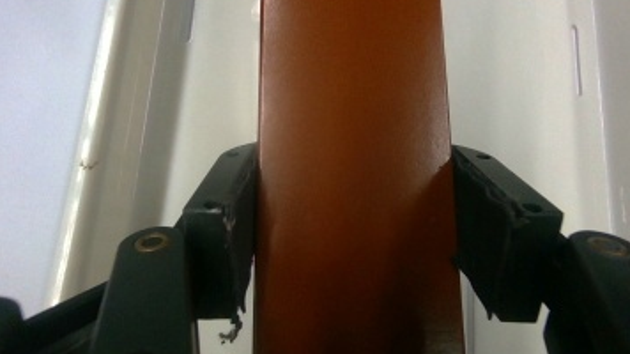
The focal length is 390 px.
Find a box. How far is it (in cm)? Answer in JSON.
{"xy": [353, 158], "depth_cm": 8.4}
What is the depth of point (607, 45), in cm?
17.0
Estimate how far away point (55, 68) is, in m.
0.141
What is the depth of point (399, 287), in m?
0.079
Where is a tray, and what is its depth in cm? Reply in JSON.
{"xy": [515, 78], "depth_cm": 17.0}
